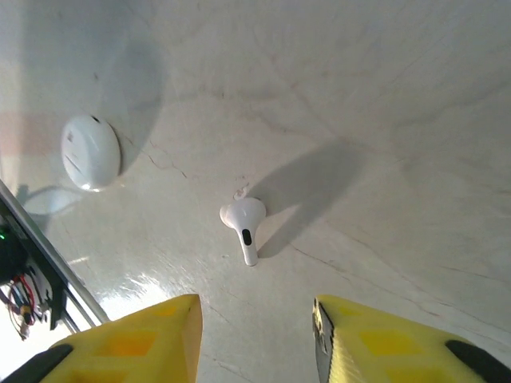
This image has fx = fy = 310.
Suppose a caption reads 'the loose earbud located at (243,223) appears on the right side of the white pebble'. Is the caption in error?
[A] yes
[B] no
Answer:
[B]
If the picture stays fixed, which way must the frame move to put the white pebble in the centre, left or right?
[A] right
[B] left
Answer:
[B]
